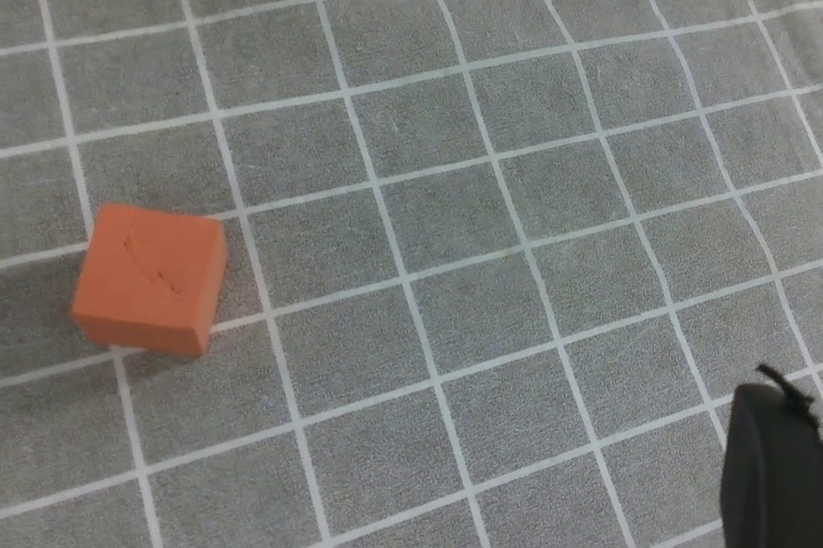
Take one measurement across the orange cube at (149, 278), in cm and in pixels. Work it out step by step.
Real span ≈ 4.4 cm
Edge pixels: (139, 348), (160, 211)
Span in the image = √((160 − 139)² + (348 − 211)²) = 139 px
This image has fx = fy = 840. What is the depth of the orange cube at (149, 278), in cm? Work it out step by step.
Distance from the camera = focal length × real span ÷ span in the image = 840 × 4.4 ÷ 139 = 26.6 cm
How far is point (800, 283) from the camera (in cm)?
35.1
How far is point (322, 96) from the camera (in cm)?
32.8
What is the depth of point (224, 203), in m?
0.302
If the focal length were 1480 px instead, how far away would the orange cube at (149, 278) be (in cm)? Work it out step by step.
Distance from the camera = focal length × real span ÷ span in the image = 1480 × 4.4 ÷ 139 = 46.8 cm
